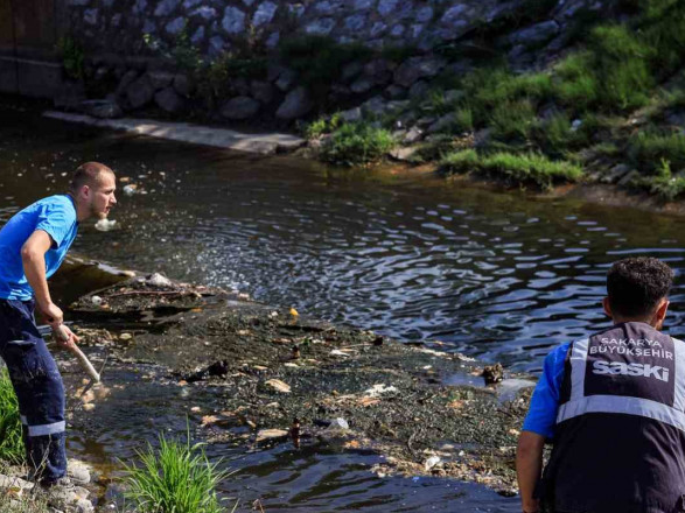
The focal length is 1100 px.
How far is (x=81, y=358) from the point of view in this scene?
5.78 metres

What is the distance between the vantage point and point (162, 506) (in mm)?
4918

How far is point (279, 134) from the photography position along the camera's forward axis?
16582mm

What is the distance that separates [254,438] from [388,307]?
9.53 feet

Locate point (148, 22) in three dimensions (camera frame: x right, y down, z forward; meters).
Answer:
(-3.52, -4.26, 19.78)

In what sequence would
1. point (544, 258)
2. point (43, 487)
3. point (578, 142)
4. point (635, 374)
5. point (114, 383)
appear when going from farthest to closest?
point (578, 142)
point (544, 258)
point (114, 383)
point (43, 487)
point (635, 374)

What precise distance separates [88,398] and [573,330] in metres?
3.62

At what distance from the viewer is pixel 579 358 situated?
3682 mm

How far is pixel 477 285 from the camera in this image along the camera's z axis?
31.0ft

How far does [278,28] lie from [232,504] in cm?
1375

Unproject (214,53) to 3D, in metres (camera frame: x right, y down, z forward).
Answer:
(-2.19, -3.47, 18.61)

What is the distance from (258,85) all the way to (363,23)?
1952 millimetres

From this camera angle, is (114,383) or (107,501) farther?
(114,383)

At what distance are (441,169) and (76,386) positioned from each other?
7.70 meters

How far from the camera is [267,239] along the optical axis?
11.2 m

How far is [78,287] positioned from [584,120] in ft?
22.9

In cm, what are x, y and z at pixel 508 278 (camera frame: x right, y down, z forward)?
(144, 19, 962)

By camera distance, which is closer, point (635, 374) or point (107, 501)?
point (635, 374)

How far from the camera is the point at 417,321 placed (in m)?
8.64

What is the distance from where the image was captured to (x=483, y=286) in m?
9.42

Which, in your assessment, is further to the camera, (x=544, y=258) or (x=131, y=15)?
(x=131, y=15)

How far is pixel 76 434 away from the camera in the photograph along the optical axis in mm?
6377

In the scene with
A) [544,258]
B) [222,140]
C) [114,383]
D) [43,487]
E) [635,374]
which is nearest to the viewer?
[635,374]
